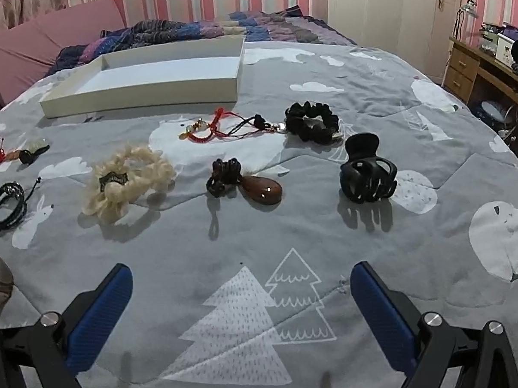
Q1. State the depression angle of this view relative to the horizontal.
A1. 45 deg.

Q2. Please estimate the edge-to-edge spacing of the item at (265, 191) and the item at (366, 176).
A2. 4.9 cm.

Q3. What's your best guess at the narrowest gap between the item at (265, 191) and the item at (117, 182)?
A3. 2.8 cm.

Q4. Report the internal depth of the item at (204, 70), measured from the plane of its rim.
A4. 3.3 cm.

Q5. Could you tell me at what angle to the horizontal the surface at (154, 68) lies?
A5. 2 deg.

